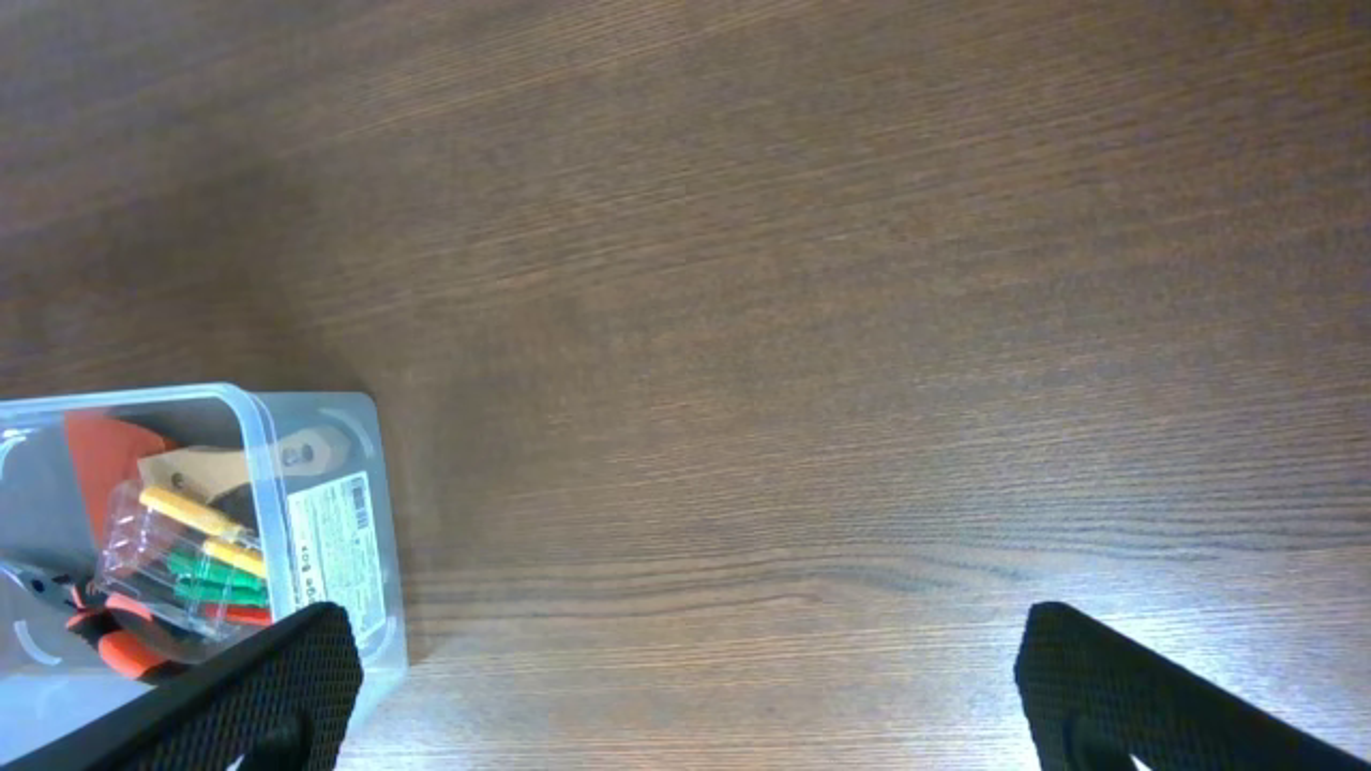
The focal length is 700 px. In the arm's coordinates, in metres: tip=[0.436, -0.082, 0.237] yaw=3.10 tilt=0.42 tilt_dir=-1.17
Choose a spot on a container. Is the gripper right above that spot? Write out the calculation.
Container: pixel (326, 532)
Where the gripper would land: (778, 432)
Error right in the image ≈ -0.201 m
Error up in the image ≈ -0.045 m
Image right, in the arm's axes = (cos(yaw), sin(yaw)) = (cos(3.10), sin(3.10)) = (-0.999, 0.042)
Image up, in the arm's axes = (-sin(yaw), cos(yaw)) = (-0.042, -0.999)
Move = error right × image right + error up × image up = -0.201 × (-0.999, 0.042) + (-0.045) × (-0.042, -0.999) = (0.203, 0.037) m
New position = tip + move = (0.436, -0.082) + (0.203, 0.037) = (0.639, -0.045) m
Length of the move = √(0.203² + 0.037²) = 0.206 m
Lined up (within 0.02 m)? 0.206 ≥ 0.02, so no
